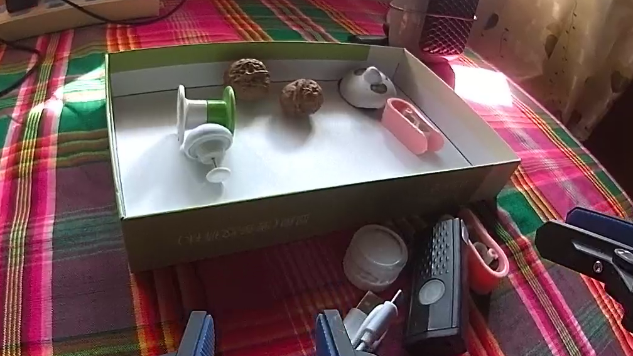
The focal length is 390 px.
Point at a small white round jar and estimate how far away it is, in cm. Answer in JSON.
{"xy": [375, 257], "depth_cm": 16.3}
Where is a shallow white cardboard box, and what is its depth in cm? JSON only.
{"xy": [308, 224], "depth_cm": 17.6}
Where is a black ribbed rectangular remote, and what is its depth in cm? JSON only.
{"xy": [438, 284], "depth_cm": 15.2}
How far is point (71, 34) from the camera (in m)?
0.320
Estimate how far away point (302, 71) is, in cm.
27.9
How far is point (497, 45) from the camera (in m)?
0.642
